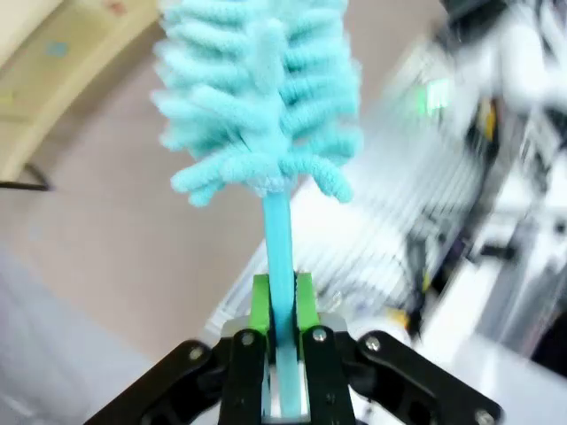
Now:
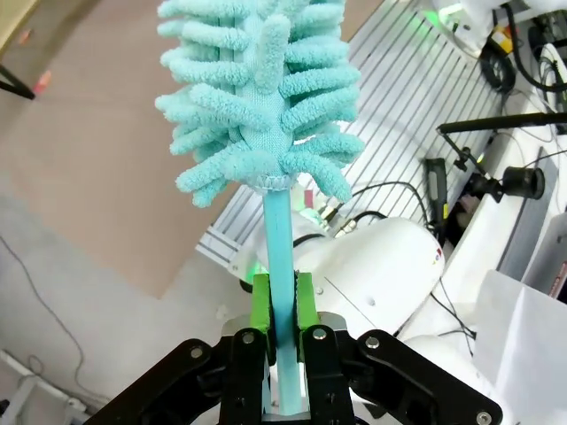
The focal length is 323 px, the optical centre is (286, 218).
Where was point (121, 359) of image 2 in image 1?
hidden
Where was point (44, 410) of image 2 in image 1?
out of view
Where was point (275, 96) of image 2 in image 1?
moved
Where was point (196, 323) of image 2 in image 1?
hidden
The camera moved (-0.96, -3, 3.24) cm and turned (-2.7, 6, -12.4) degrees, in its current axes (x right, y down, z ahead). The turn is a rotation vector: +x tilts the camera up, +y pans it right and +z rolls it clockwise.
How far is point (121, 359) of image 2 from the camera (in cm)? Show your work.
Match in image 1: hidden, so can't triangulate
Depth by eye: about 136.7 cm
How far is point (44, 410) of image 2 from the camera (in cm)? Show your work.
Match in image 1: out of view, so can't triangulate
Depth by eye: about 125.6 cm
